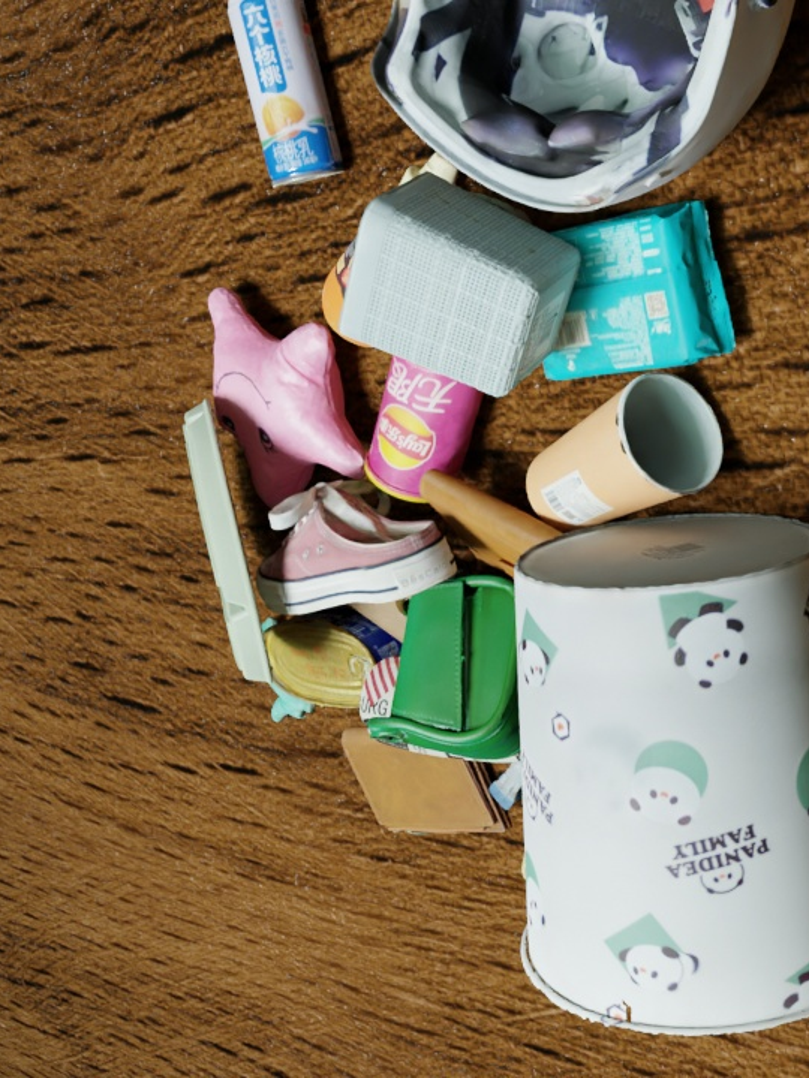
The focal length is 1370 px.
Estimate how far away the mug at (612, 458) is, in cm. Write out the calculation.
Edge pixels: (541, 517), (698, 392)
Physical span ~ 12.8 cm
Span in pixels = sqrt((698 - 541)**2 + (517 - 392)**2) = 201 px
Depth = focal length * physical span / span in pixels = 1370 * 12.8 / 201 = 87.2 cm
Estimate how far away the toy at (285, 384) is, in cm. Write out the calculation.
Edge pixels: (216, 288), (275, 505)
Physical span ~ 17.6 cm
Span in pixels = sqrt((275 - 216)**2 + (505 - 288)**2) = 225 px
Depth = focal length * physical span / span in pixels = 1370 * 17.6 / 225 = 107.2 cm
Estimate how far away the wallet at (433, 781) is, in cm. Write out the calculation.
Edge pixels: (352, 770), (502, 818)
Physical span ~ 13.1 cm
Span in pixels = sqrt((502 - 352)**2 + (818 - 770)**2) = 157 px
Depth = focal length * physical span / span in pixels = 1370 * 13.1 / 157 = 114.3 cm
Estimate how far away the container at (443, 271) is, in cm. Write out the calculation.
Edge pixels: (353, 242), (561, 326)
Physical span ~ 13.3 cm
Span in pixels = sqrt((561 - 353)**2 + (326 - 242)**2) = 224 px
Depth = focal length * physical span / span in pixels = 1370 * 13.3 / 224 = 81.3 cm
